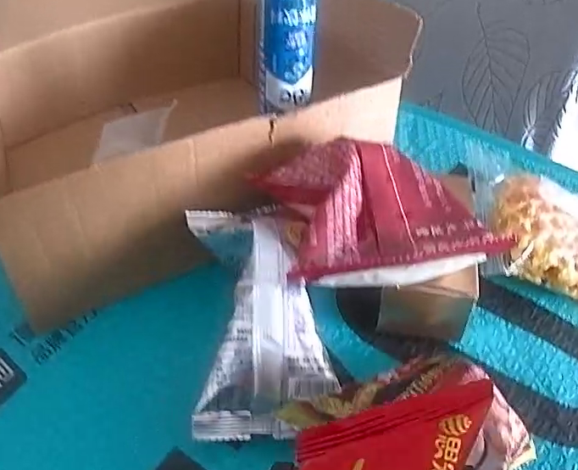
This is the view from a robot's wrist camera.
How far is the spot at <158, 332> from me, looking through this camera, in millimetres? 260mm
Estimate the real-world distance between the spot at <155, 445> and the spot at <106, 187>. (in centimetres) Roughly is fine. 12cm
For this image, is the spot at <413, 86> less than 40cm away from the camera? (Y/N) N
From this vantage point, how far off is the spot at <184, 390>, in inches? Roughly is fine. 9in
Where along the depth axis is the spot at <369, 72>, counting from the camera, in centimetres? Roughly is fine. 32cm
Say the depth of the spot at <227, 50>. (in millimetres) 474mm
